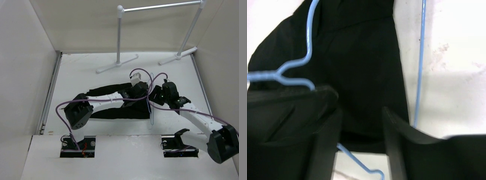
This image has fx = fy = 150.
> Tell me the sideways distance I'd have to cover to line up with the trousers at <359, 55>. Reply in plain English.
For the fingers to line up with the trousers at <359, 55>, the hand should shift 0.6 cm to the left.
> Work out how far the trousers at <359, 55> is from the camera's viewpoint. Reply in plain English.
In camera coordinates, the trousers at <359, 55> has a depth of 20.9 cm.
